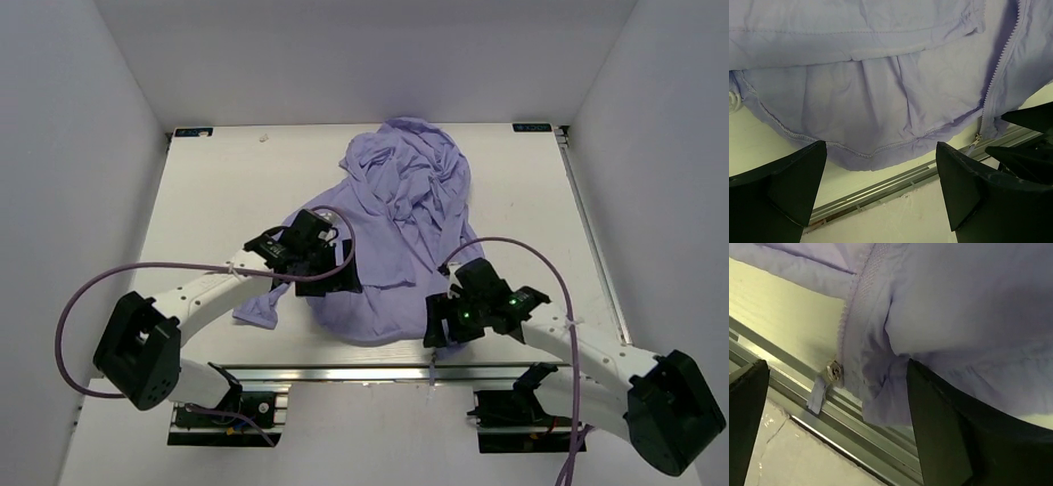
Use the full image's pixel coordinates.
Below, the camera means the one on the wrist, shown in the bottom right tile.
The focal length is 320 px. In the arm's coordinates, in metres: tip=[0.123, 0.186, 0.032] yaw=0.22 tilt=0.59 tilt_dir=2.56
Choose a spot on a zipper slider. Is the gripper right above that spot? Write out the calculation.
Zipper slider: pixel (832, 373)
Going straight down, the gripper lands at: (848, 355)
Gap right in the image ≈ -0.013 m
Gap up in the image ≈ -0.020 m
Image right, in the arm's axes = (cos(yaw), sin(yaw)) = (cos(0.22), sin(0.22)) = (0.976, 0.218)
Image up, in the arm's axes = (-sin(yaw), cos(yaw)) = (-0.218, 0.976)
Move = gap right · image right + gap up · image up = -0.013 · (0.976, 0.218) + (-0.020) · (-0.218, 0.976) = (-0.008, -0.022) m
Target = tip + move = (0.123, 0.186) + (-0.008, -0.022) = (0.115, 0.164) m
Length of the move = √((-0.008)² + (-0.022)²) = 0.023 m
Lined up (within 0.02 m)? 0.023 ≥ 0.02, so no
